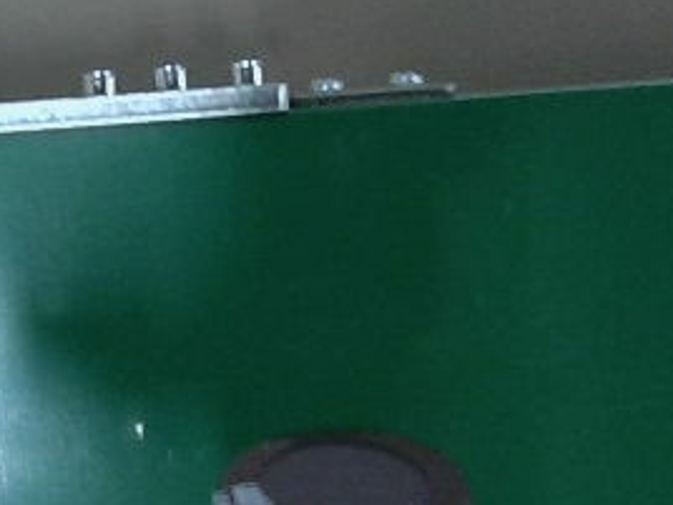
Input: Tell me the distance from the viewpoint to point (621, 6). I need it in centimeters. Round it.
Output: 30 cm.
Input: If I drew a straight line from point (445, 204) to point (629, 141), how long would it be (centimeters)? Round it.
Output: 4 cm.
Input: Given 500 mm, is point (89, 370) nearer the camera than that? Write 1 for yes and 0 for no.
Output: 1
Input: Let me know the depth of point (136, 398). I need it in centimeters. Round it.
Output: 22 cm.
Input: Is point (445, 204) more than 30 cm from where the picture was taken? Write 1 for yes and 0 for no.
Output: 0
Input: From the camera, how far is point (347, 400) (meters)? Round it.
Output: 0.23 m.
